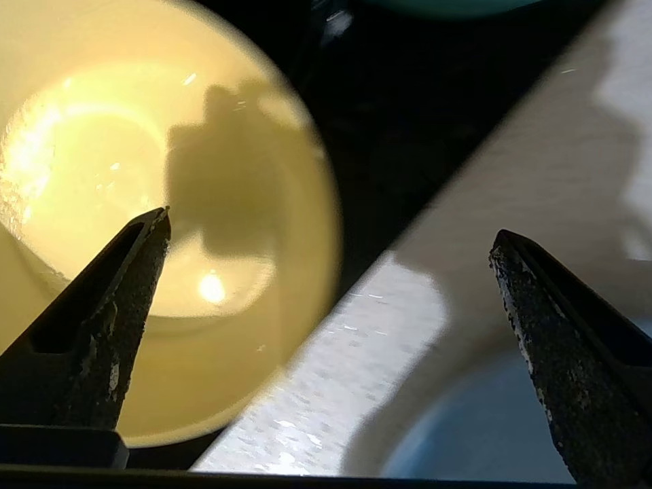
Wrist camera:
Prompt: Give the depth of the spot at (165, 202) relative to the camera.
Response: Looks like 5.7 inches.

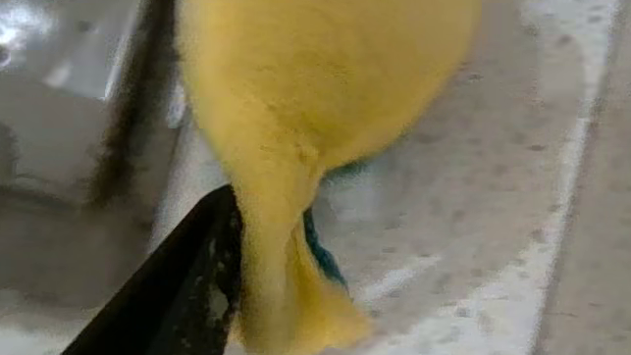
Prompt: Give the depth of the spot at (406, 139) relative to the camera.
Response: Looks like 5.9 inches.

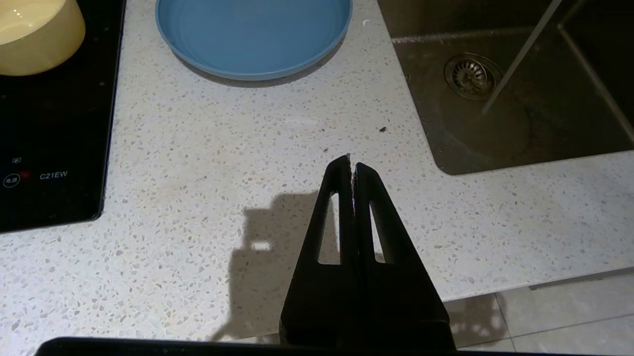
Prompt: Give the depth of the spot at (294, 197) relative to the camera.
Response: Looks like 10.4 inches.

